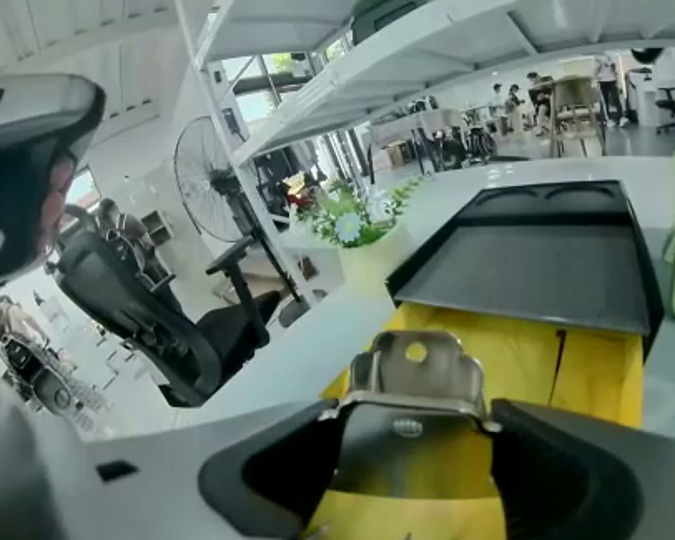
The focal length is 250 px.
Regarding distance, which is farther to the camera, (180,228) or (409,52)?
(180,228)

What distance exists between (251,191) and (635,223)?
1122mm

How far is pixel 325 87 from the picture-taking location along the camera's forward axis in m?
0.47

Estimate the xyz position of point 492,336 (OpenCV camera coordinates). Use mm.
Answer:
(136, 61, 188)

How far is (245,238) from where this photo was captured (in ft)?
3.29

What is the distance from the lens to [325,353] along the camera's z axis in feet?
0.95

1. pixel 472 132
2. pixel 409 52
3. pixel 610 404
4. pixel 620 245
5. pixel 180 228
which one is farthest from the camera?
pixel 180 228

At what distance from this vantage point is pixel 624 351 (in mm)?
102

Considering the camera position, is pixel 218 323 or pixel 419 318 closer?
pixel 419 318

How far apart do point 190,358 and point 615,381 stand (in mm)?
1059

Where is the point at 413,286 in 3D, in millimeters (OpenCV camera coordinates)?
(68, 15, 220)

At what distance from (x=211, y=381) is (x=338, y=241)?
2.586 feet

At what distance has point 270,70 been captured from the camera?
4.15 metres

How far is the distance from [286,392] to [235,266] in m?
0.75

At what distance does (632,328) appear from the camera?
0.08 metres

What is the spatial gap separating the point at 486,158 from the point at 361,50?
7.278ft

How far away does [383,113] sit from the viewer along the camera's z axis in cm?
99.5

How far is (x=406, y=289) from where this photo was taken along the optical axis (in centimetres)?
22.0

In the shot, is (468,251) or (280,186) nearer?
(468,251)

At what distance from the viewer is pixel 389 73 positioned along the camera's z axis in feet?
1.54

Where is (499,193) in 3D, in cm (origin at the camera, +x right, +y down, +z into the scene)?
(21.9, -11.1, 28.9)

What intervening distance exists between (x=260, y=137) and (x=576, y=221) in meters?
0.84

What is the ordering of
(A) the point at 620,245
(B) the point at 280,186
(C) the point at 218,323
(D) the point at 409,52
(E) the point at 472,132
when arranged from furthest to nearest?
(B) the point at 280,186
(E) the point at 472,132
(C) the point at 218,323
(D) the point at 409,52
(A) the point at 620,245
